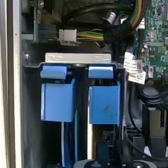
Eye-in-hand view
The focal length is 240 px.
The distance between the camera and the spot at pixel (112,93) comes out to 16.7 centimetres.
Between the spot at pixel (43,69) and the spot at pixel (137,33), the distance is 12.2 centimetres.
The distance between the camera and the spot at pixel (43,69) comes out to 16.6 centimetres.
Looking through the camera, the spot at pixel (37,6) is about 17.8 centimetres away.
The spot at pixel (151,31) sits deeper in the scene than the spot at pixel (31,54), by 12.0 centimetres.
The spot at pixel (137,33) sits 24.6 centimetres from the camera.
